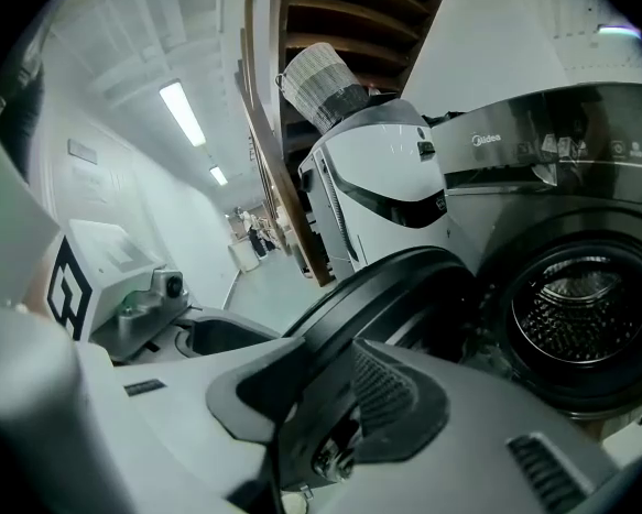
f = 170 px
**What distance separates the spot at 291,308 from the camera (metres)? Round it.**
~1.61 metres

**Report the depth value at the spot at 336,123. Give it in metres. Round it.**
~0.66 metres

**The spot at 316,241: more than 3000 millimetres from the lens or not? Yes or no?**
No

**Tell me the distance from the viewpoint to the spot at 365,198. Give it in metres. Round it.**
~0.61 metres

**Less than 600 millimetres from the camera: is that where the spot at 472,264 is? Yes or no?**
Yes

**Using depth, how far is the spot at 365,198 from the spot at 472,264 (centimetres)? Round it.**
~44 centimetres

